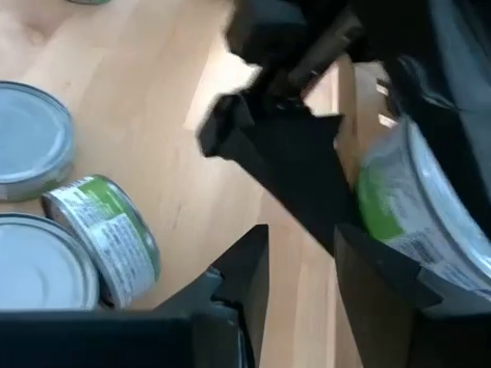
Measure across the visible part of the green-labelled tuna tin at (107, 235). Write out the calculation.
True size ≈ 7.6 cm
Opposite edges: (72, 183), (145, 292)
Size in the image = sqrt((145 - 72)^2 + (292 - 183)^2) = 131 px
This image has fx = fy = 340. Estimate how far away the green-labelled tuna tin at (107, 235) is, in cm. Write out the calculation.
Distance from the camera = focal length * true size / size in the image = 340 * 7.6 / 131 = 19.7 cm
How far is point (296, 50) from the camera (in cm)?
13.6
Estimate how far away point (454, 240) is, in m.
0.120
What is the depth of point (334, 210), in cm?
15.1
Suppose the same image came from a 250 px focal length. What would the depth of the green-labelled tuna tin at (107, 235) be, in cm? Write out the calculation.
Distance from the camera = focal length * true size / size in the image = 250 * 7.6 / 131 = 14.5 cm
